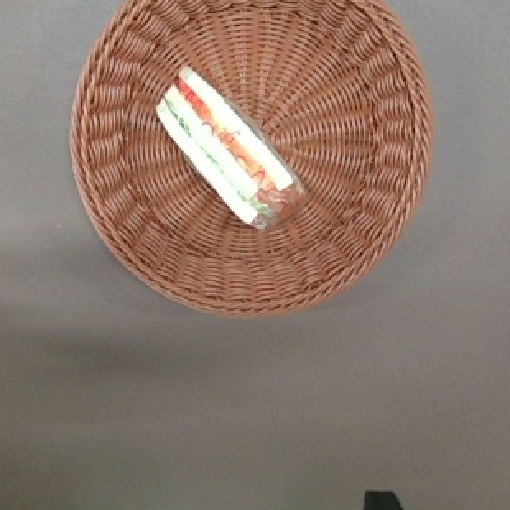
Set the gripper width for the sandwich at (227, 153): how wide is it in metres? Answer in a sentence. Measured across, the sandwich at (227, 153) comes to 0.05 m.
